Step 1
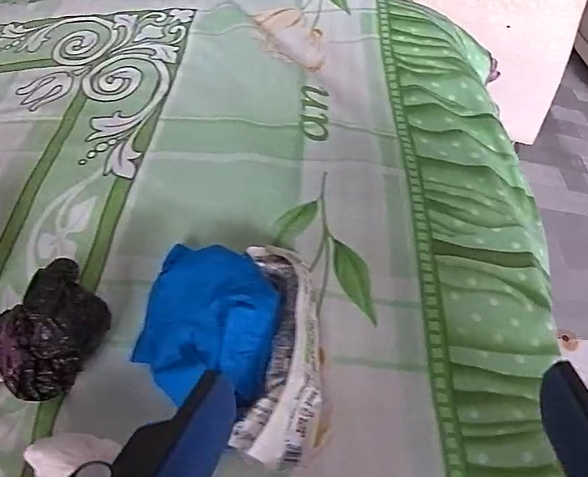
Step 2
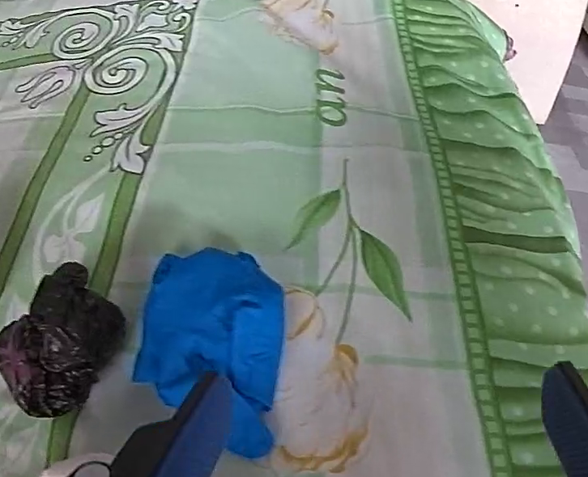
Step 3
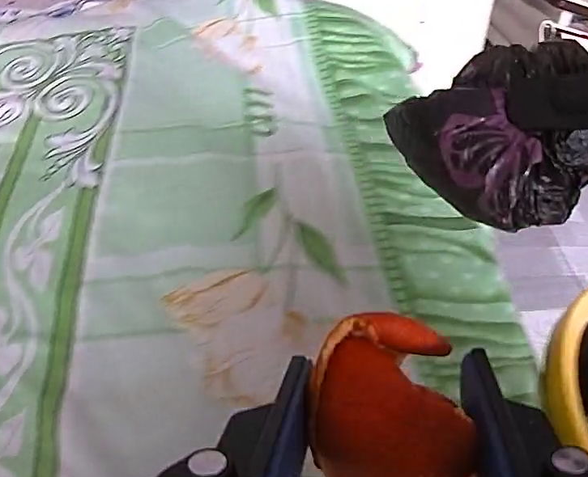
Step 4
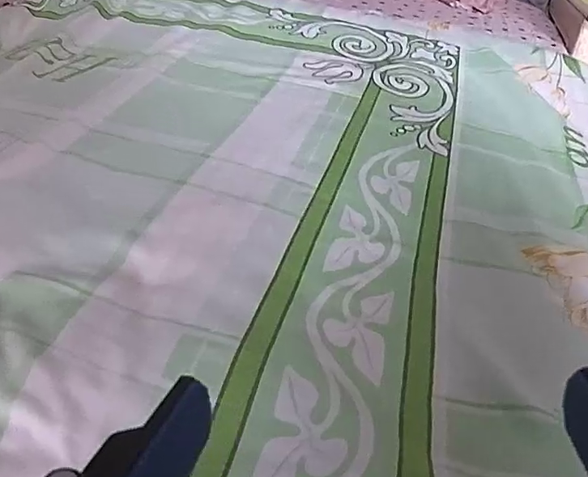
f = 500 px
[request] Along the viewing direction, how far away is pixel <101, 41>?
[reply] approximately 57.1 cm
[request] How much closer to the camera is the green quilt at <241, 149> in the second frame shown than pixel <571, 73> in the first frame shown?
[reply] 142.7 cm
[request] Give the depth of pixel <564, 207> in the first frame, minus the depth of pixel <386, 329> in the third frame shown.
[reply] 105.4 cm
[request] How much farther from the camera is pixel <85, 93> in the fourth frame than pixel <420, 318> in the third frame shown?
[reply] 16.3 cm
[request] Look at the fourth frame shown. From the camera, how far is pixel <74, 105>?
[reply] approximately 44.7 cm
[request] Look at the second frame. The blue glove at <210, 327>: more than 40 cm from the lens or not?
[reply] no
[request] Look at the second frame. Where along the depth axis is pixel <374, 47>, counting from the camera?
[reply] approximately 43.4 cm
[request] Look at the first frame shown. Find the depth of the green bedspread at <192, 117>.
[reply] approximately 41.9 cm
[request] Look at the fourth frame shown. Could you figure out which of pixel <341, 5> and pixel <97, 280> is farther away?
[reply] pixel <341, 5>
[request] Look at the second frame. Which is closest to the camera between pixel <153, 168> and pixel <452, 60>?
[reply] pixel <153, 168>
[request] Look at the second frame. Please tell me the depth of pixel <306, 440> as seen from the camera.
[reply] approximately 21.6 cm
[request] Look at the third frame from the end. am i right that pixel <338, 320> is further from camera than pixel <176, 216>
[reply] no
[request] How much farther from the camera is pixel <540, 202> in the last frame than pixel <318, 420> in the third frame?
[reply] 28.6 cm
